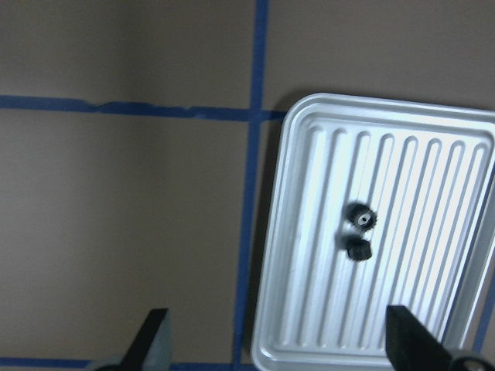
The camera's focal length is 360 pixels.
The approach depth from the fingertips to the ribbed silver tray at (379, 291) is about 16.9 cm.
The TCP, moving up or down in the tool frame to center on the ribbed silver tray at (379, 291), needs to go 5.6 cm down.
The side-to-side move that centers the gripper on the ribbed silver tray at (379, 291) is 10.9 cm right.
